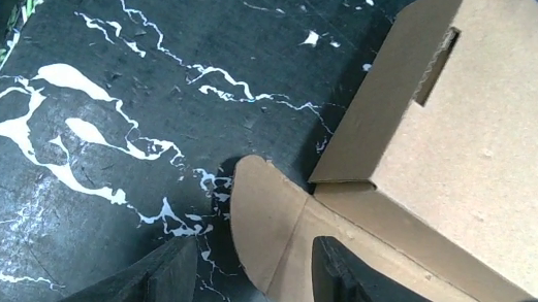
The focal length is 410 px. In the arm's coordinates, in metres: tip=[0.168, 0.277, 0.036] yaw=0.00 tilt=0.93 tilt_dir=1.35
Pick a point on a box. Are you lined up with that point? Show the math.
Box: pixel (461, 158)
Where the gripper would land, going straight down: (241, 241)
Gap right in the picture: about 0.063 m
Gap up in the picture: about 0.029 m
Picture right, in the arm's axes = (cos(yaw), sin(yaw)) = (cos(0.00), sin(0.00)) = (1.000, 0.000)
Picture up, in the arm's axes = (-sin(yaw), cos(yaw)) = (0.000, 1.000)
Move = gap right * picture right + gap up * picture up = 0.063 * (1.000, 0.000) + 0.029 * (0.000, 1.000) = (0.063, 0.029) m
Goal = tip + move = (0.168, 0.277) + (0.063, 0.029) = (0.231, 0.306) m
Distance to move = sqrt(0.063^2 + 0.029^2) = 0.069 m
Lined up (within 0.02 m)? 0.069 >= 0.02, so no
